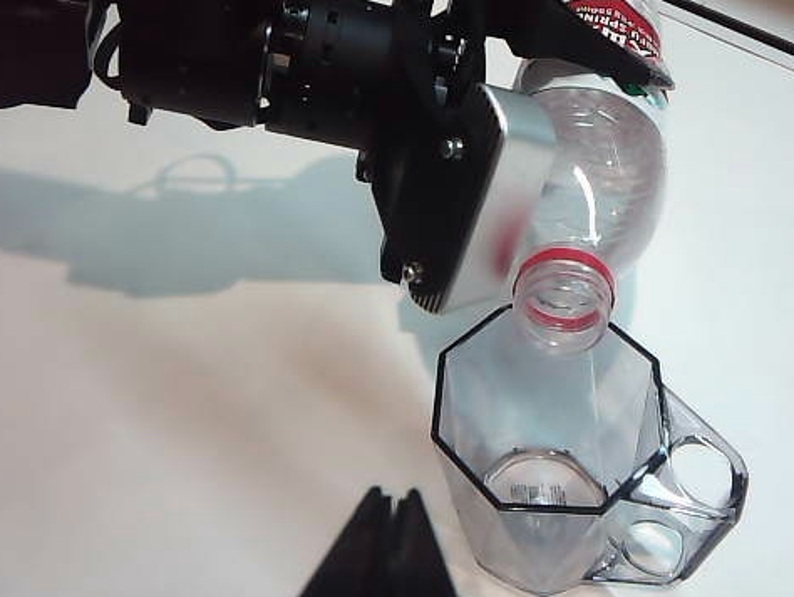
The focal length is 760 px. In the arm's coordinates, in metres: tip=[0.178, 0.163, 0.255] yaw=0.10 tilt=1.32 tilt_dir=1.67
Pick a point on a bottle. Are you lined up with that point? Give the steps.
Bottle: pixel (602, 195)
Going straight down, the gripper lands: below the picture
Offset right in the picture ≈ 0.050 m
Offset up in the picture ≈ 0.145 m
Picture right, in the arm's axes = (cos(yaw), sin(yaw)) = (cos(0.10), sin(0.10)) = (0.995, 0.100)
Picture up, in the arm's axes = (-sin(yaw), cos(yaw)) = (-0.100, 0.995)
Move = offset right * picture right + offset up * picture up = 0.050 * (0.995, 0.100) + 0.145 * (-0.100, 0.995) = (0.035, 0.149) m
Goal = tip + move = (0.178, 0.163) + (0.035, 0.149) = (0.213, 0.312) m
Distance to move = sqrt(0.035^2 + 0.149^2) = 0.153 m
Lined up (within 0.02 m)? 0.153 >= 0.02, so no
